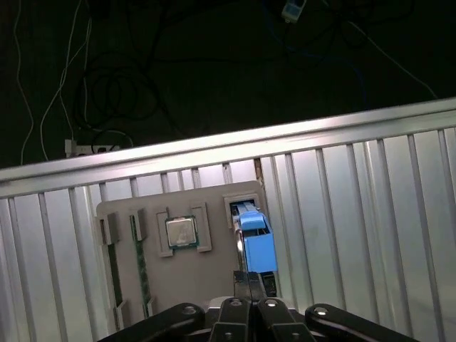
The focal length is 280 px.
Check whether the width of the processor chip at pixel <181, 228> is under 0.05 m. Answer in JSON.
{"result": true}
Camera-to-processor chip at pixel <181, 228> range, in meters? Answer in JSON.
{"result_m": 0.337}
